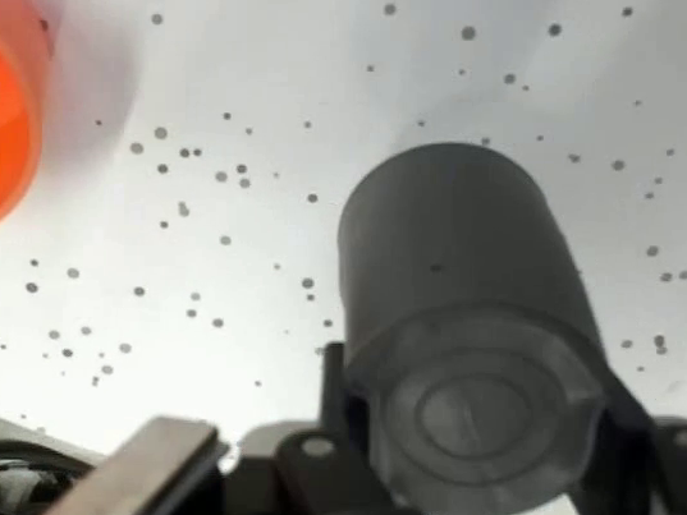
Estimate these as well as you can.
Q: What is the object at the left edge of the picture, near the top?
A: It is a bright orange, rounded object that looks like a cup, only partly in view.
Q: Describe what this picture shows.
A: A grey cup-like object is seen up close by the dark parts of a gripper, over a white speckled surface with part of an orange object at the left.
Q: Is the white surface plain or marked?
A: The white surface is marked with many scattered dark spots.
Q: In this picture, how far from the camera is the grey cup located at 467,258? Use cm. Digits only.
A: 15.4
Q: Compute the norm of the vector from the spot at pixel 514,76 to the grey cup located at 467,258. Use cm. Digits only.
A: 7.8
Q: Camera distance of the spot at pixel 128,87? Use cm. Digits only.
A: 21.6
